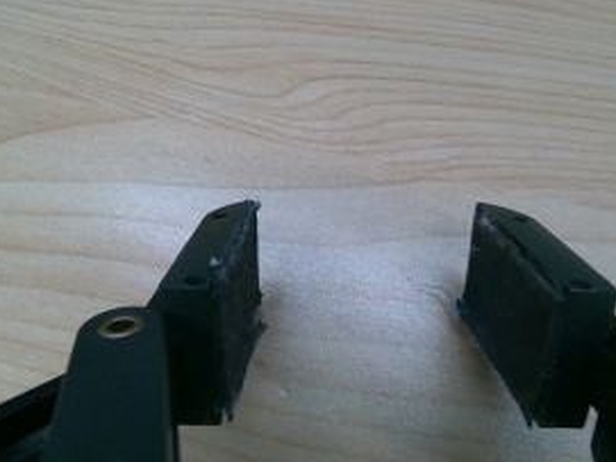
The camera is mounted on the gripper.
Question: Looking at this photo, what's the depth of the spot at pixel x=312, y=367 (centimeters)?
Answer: 10.2

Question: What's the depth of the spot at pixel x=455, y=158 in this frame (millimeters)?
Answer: 126

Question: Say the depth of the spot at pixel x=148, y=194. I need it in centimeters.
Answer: 12.7

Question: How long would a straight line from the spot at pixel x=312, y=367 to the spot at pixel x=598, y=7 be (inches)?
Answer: 5.7

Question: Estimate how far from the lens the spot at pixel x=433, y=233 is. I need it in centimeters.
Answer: 11.6

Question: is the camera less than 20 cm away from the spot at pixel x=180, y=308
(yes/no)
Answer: yes

